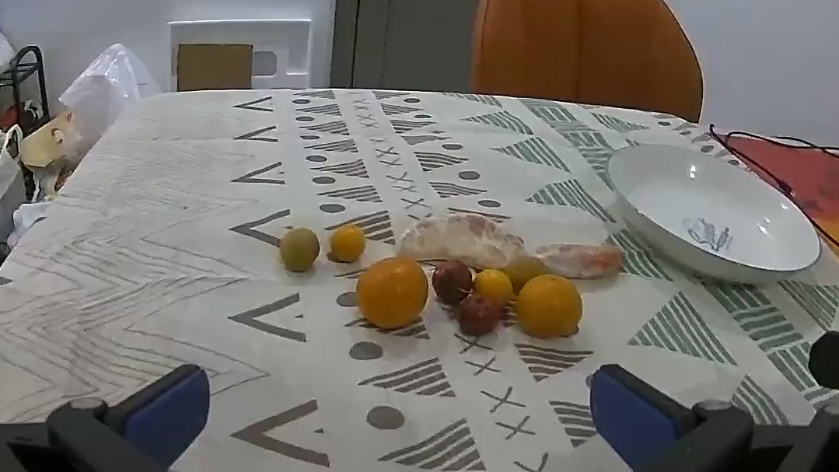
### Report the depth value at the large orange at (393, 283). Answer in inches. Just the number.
12.5

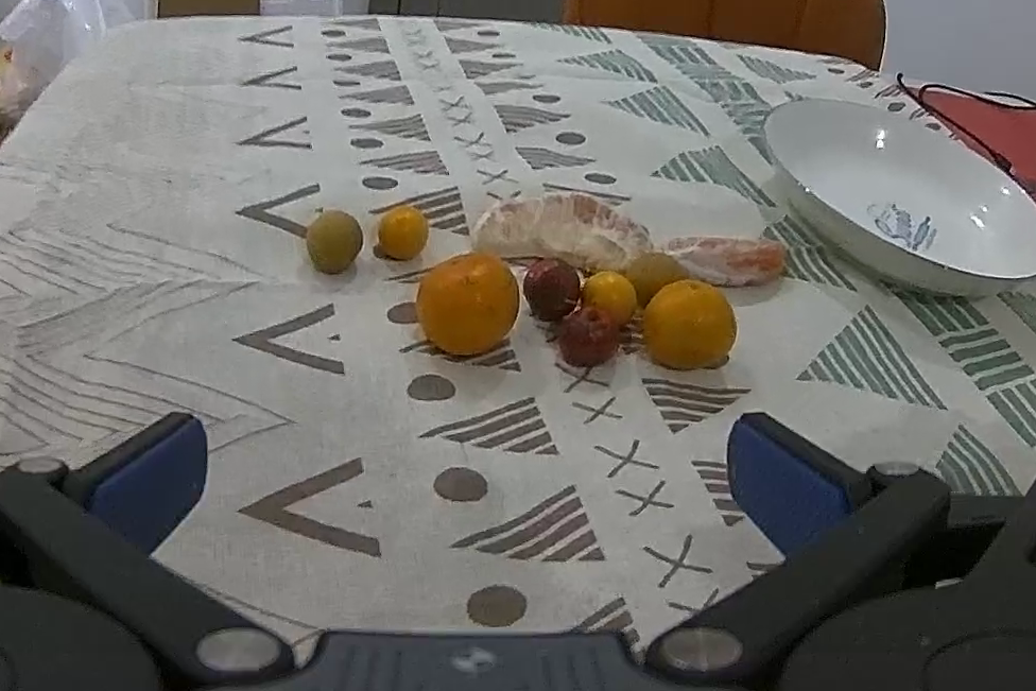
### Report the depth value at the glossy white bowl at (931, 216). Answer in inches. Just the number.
18.0

